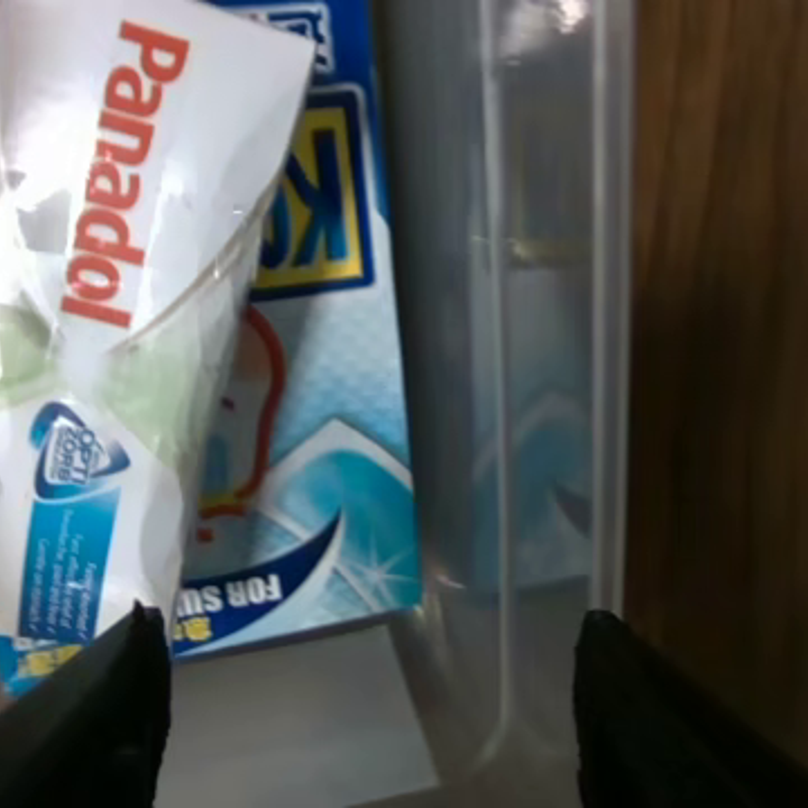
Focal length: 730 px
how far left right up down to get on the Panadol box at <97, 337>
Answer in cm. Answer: 4.9 cm to the left, 2.7 cm up.
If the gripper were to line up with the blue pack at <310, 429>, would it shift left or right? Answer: Left.
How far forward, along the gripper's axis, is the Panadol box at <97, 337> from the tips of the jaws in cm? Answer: 5.2 cm.
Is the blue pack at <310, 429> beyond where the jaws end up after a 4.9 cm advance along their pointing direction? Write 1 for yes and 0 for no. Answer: 1
